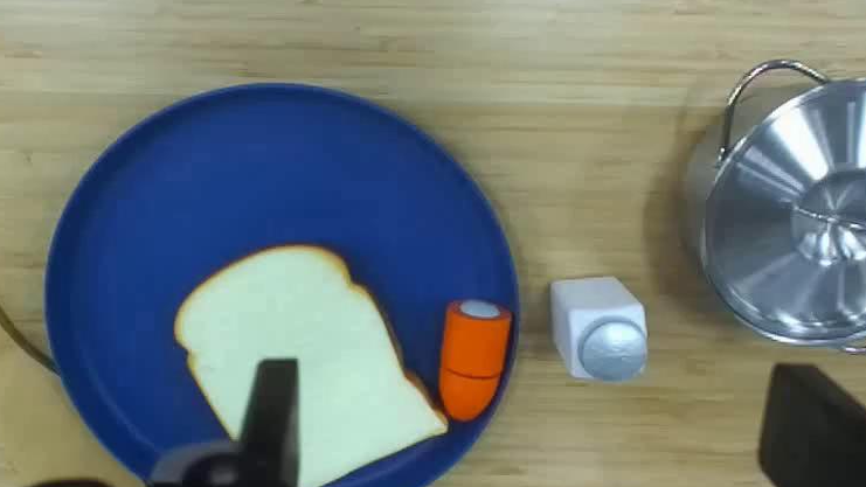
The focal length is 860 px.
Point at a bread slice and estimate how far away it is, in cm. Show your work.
Location: (282, 305)
Endpoints: (237, 262), (360, 467)
Size in the image = sqrt((360 - 237)^2 + (467 - 262)^2) = 239 px
Real size: about 13.2 cm
Distance = focal length * real size / size in the image = 860 * 13.2 / 239 = 47.5 cm
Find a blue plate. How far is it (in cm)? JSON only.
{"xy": [256, 168], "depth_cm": 43.9}
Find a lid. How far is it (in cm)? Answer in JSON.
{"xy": [843, 206], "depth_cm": 38.1}
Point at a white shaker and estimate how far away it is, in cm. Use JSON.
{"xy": [598, 322], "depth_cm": 40.1}
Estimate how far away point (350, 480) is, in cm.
49.6
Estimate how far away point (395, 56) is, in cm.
41.8
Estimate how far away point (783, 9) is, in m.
0.408
